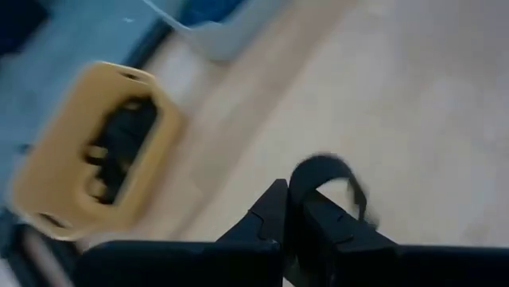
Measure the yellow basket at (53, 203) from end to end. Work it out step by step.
Physical span: about 19.9 cm
Opposite edges: (51, 236), (148, 74)
Span in pixels = sqrt((148 - 51)^2 + (236 - 74)^2) = 189 px
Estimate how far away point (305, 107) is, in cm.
31.5
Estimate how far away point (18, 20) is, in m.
1.980
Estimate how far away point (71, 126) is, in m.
0.347
